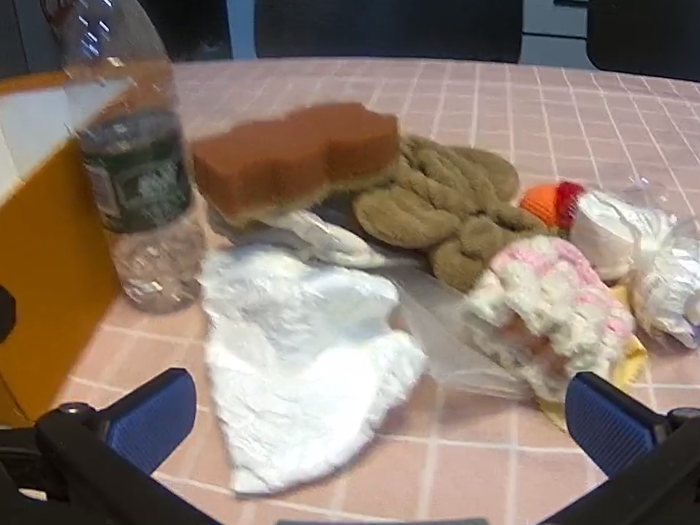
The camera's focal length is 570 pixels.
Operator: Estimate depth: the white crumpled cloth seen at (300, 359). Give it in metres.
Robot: 0.293m.
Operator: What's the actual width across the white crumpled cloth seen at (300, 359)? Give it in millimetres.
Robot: 110mm.
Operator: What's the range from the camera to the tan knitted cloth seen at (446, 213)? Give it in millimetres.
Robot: 339mm.
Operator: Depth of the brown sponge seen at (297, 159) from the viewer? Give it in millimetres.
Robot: 298mm.
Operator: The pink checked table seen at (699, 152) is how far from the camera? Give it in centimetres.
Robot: 52.5cm.
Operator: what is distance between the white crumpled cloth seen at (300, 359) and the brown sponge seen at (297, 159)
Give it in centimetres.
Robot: 10.5cm.
